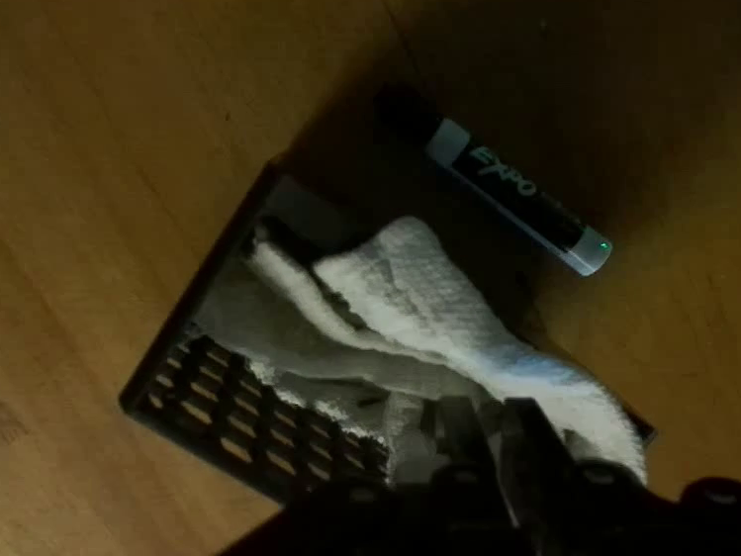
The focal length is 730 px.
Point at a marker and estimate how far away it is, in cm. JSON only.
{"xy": [424, 128], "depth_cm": 29.7}
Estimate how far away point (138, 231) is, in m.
0.315
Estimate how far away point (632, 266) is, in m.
0.334
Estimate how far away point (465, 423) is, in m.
0.151
